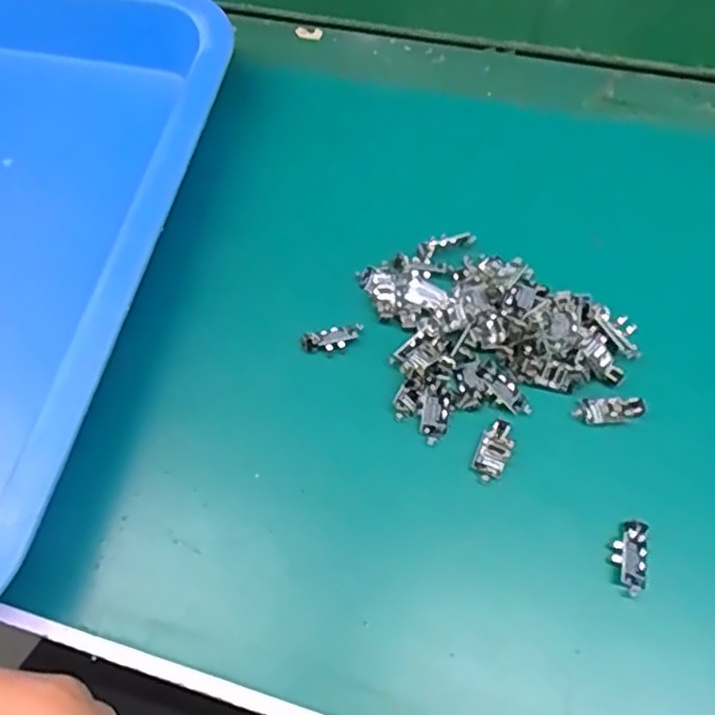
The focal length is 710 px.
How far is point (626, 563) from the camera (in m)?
0.252
